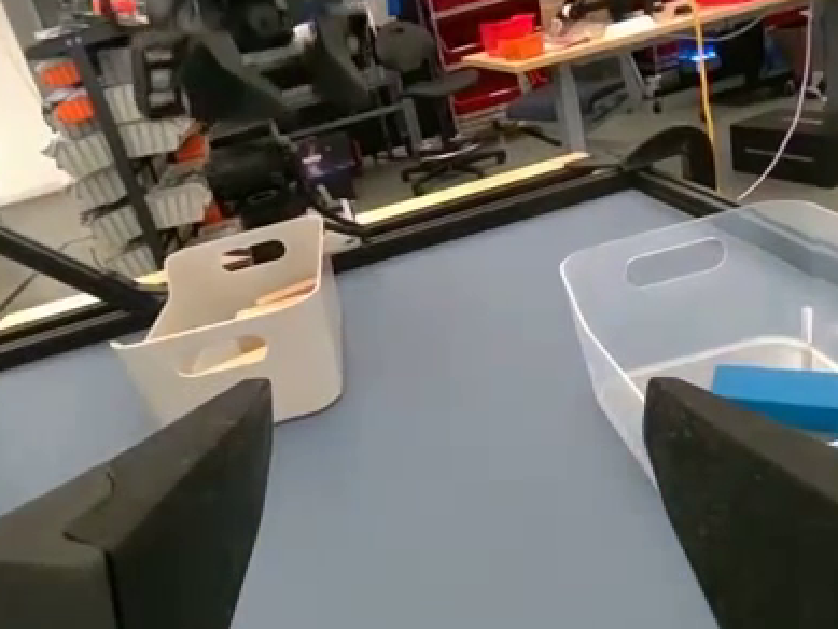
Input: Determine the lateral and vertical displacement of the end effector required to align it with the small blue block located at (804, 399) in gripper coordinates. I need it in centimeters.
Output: right: 18.2 / down: 10.7
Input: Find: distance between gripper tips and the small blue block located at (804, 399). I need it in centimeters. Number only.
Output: 28.1
